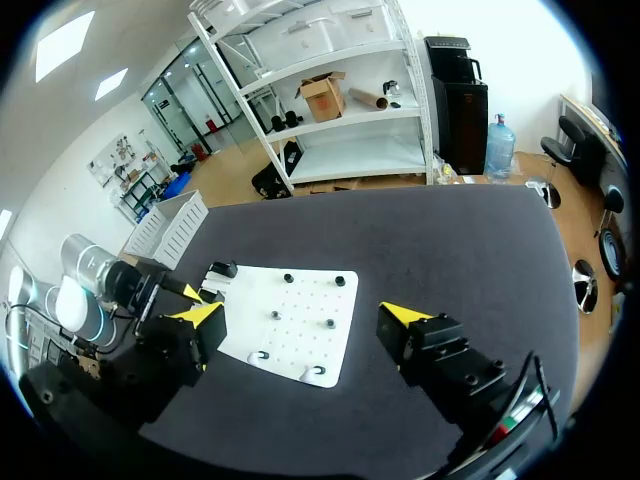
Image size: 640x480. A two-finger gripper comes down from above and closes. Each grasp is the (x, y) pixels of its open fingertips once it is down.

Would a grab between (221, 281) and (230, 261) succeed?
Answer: Yes

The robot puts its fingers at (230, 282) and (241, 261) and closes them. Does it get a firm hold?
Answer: Yes

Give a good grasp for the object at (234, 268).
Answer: [[224, 283], [227, 261]]

